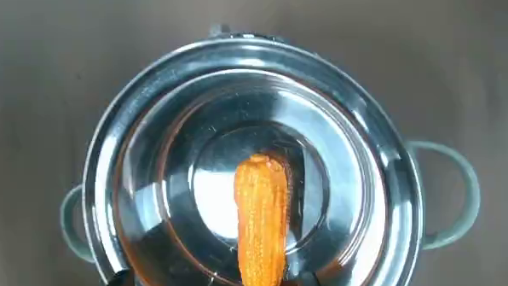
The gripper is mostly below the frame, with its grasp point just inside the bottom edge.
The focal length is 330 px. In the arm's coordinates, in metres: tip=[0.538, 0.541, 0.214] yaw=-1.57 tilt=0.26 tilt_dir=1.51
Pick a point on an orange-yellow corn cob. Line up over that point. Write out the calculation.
Orange-yellow corn cob: at (262, 225)
Spot straight below the gripper: (264, 214)
Offset right in the image ≈ -0.002 m
Offset up in the image ≈ -0.009 m
Image right, in the arm's axes = (cos(yaw), sin(yaw)) = (cos(-1.57), sin(-1.57)) = (0.001, -1.000)
Image up, in the arm's axes = (-sin(yaw), cos(yaw)) = (1.000, 0.001)
Move = offset right × image right + offset up × image up = -0.002 × (0.001, -1.000) + (-0.009) × (1.000, 0.001) = (-0.009, 0.002) m
New position = tip + move = (0.538, 0.541) + (-0.009, 0.002) = (0.529, 0.543) m
Distance to move = √((-0.009)² + 0.002²) = 0.009 m
Lined up to begin with (within 0.02 m)? 0.009 < 0.02, so yes
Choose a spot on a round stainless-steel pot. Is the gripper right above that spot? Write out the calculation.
Round stainless-steel pot: at (99, 180)
Spot straight below the gripper: (264, 214)
Offset right in the image ≈ -0.121 m
Offset up in the image ≈ 0.032 m
Image right, in the arm's axes = (cos(yaw), sin(yaw)) = (cos(-1.57), sin(-1.57)) = (0.001, -1.000)
Image up, in the arm's axes = (-sin(yaw), cos(yaw)) = (1.000, 0.001)
Move = offset right × image right + offset up × image up = -0.121 × (0.001, -1.000) + 0.032 × (1.000, 0.001) = (0.032, 0.121) m
New position = tip + move = (0.538, 0.541) + (0.032, 0.121) = (0.570, 0.662) m
Distance to move = √(0.032² + 0.121²) = 0.125 m
Lined up (within 0.02 m)? 0.125 ≥ 0.02, so no
